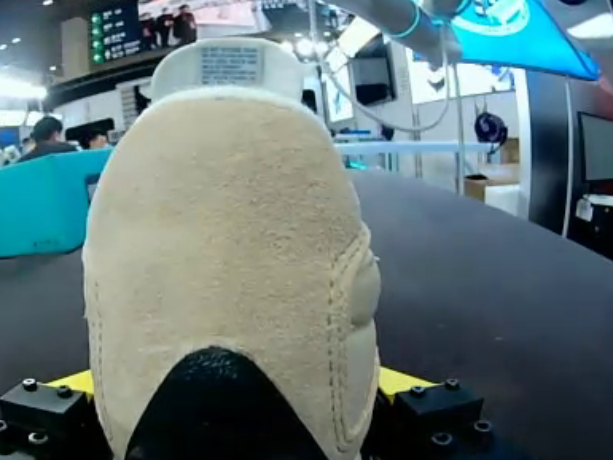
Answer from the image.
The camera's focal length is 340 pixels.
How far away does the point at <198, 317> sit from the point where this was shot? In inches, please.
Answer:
About 2.5 in.
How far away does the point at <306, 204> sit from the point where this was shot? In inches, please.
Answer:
About 2.8 in.
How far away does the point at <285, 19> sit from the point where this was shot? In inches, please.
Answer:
About 217.2 in.
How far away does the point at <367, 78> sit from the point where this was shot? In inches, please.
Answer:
About 226.7 in.
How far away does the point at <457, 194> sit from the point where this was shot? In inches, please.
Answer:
About 23.1 in.
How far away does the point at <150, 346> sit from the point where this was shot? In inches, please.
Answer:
About 2.4 in.
